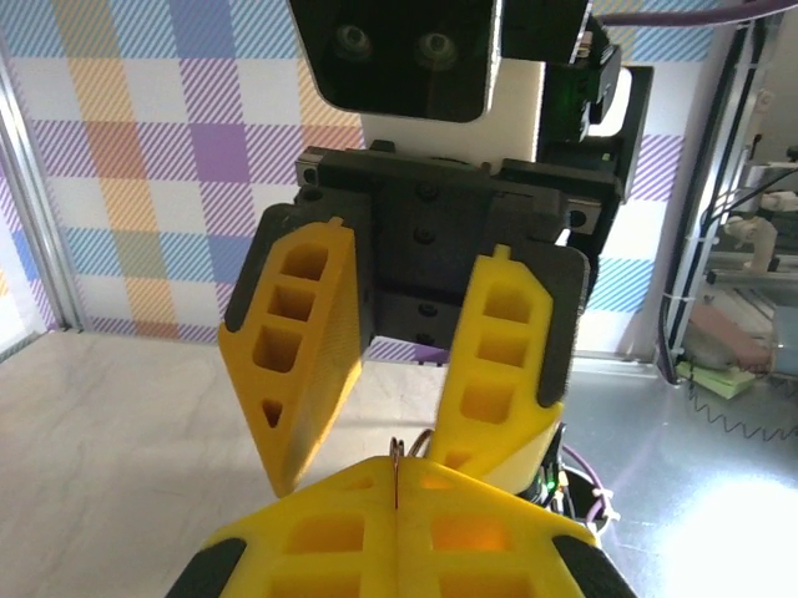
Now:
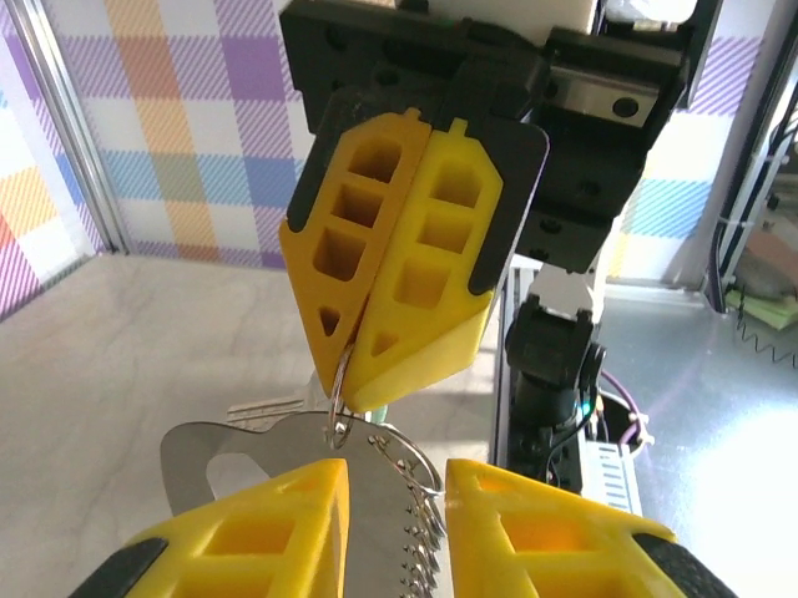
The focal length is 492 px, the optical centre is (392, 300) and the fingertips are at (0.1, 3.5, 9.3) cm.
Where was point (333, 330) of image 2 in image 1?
[277, 422]
